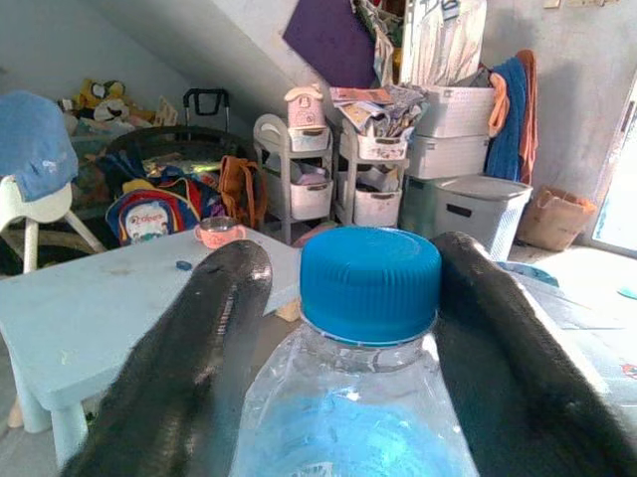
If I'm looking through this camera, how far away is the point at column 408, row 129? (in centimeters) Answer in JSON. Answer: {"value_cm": 149.9}
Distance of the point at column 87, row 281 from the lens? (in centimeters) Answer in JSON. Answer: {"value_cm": 100.5}
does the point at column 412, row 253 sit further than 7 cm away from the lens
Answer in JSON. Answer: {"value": true}
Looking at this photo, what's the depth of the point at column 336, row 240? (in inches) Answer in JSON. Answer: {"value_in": 3.7}
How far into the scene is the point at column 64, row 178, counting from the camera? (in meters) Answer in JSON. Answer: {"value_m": 1.254}
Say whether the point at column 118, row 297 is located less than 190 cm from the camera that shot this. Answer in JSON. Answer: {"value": true}
